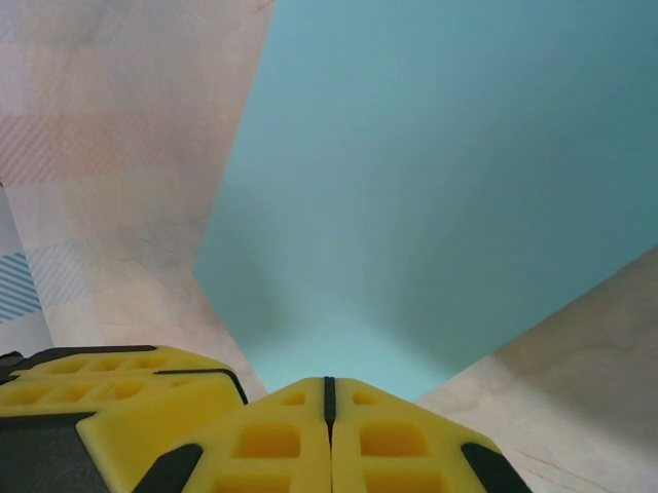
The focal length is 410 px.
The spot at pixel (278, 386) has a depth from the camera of 166 millimeters.
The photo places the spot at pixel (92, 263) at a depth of 305 millimeters.
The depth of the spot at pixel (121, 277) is 266 millimeters.
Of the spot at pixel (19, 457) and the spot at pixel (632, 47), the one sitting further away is the spot at pixel (19, 457).
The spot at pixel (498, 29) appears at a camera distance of 76 millimeters.
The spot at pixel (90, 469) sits 90 millimeters from the camera.
